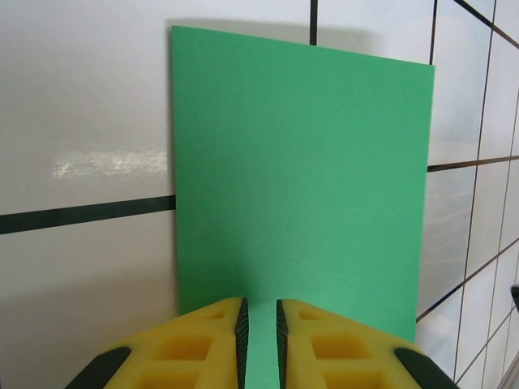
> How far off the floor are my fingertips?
Around 1.6 centimeters
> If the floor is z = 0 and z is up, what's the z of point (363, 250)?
Around 1.6 centimeters
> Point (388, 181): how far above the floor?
Around 1.9 centimeters
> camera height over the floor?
Around 8.2 centimeters
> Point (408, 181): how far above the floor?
Around 2.1 centimeters
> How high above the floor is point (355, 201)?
Around 1.5 centimeters
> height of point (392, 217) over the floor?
Around 1.9 centimeters
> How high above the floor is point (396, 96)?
Around 1.9 centimeters
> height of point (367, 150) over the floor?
Around 1.6 centimeters
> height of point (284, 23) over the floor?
Around 0.0 centimeters
